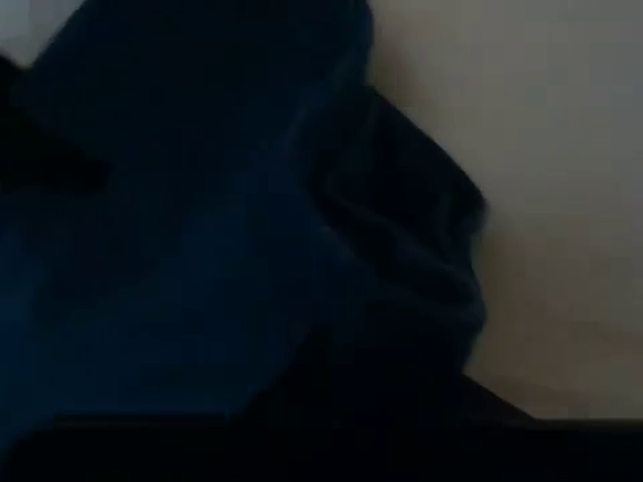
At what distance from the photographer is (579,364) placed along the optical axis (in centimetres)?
9.4

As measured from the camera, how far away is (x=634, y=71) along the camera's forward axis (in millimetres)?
89

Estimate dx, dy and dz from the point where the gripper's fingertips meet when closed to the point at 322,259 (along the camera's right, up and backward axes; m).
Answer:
(-0.008, 0.014, -0.005)

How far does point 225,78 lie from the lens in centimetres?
13.5

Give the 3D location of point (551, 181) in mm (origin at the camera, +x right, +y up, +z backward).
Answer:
(50, 13, -96)

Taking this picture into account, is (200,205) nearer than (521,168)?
No

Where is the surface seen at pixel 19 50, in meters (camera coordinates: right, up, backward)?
(-0.135, 0.085, -0.189)

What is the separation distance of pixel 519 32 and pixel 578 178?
3.6cm

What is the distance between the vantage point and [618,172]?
0.090 m

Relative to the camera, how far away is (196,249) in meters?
0.135

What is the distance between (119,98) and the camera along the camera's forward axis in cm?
14.2

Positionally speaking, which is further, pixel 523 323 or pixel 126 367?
pixel 126 367

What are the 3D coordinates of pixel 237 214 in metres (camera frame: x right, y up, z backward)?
(-0.025, 0.008, -0.130)

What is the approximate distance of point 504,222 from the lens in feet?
0.329

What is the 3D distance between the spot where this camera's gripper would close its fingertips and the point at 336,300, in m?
0.006

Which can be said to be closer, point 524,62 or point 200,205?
point 524,62

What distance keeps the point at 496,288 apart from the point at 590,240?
0.071 feet

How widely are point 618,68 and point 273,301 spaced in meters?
0.097

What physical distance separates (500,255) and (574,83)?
0.040 meters

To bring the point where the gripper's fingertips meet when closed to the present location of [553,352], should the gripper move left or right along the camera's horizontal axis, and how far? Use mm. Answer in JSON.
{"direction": "right", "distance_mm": 43}

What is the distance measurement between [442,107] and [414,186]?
0.066 ft

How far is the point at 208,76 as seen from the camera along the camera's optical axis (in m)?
0.136

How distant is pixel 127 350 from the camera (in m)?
0.141

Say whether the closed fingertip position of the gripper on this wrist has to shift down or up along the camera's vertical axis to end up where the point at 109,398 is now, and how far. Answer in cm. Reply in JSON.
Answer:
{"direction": "down", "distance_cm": 3.4}

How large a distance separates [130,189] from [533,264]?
0.122m
